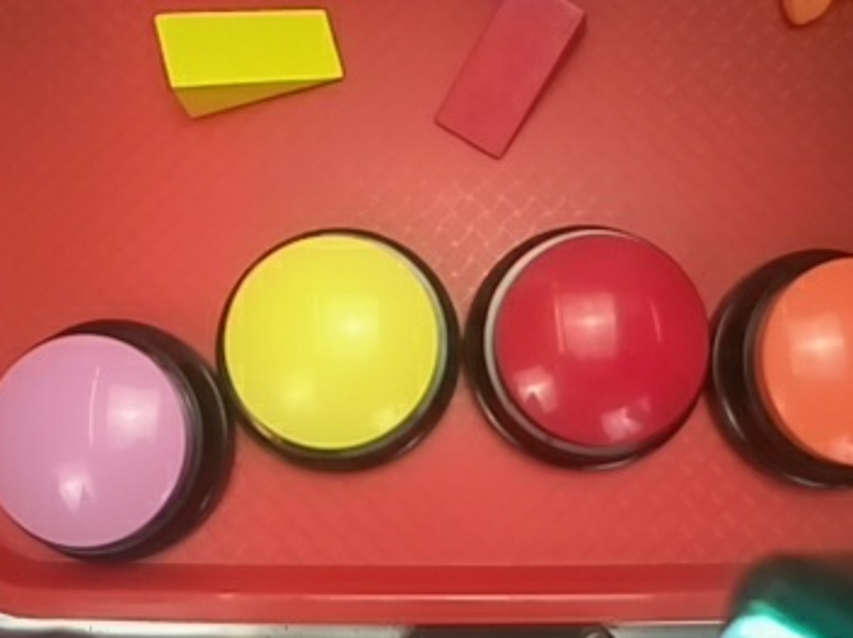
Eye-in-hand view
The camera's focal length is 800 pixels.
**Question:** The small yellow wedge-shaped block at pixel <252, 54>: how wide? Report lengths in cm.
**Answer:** 3.3 centimeters

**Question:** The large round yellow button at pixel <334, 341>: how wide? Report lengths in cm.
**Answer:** 7.9 centimeters

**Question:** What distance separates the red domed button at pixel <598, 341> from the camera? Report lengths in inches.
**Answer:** 10.2 inches

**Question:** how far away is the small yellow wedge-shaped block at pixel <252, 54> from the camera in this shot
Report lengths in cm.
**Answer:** 28.8 centimeters

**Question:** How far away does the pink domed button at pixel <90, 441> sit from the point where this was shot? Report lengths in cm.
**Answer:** 25.4 centimeters

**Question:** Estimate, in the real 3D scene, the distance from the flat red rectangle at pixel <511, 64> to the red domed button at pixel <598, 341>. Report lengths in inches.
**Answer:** 4.4 inches

